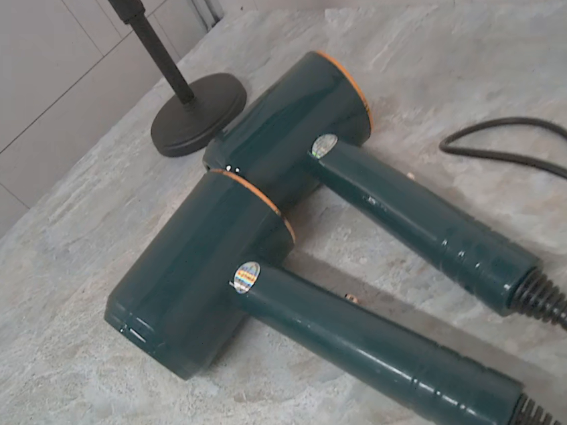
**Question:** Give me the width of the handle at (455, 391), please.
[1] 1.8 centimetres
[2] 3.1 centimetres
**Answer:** [2] 3.1 centimetres

